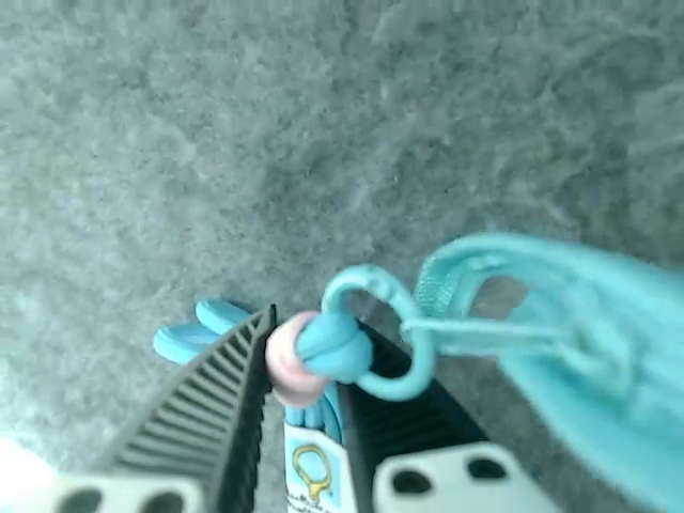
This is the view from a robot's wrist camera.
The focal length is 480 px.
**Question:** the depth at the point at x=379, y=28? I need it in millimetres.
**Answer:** It's 134 mm away.

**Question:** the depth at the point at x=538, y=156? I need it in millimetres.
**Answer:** It's 136 mm away.

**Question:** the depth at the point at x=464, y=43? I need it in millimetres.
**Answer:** It's 133 mm away.

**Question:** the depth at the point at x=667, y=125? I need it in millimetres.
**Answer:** It's 134 mm away.

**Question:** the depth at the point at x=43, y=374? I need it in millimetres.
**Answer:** It's 152 mm away.

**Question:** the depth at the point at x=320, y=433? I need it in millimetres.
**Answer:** It's 120 mm away.

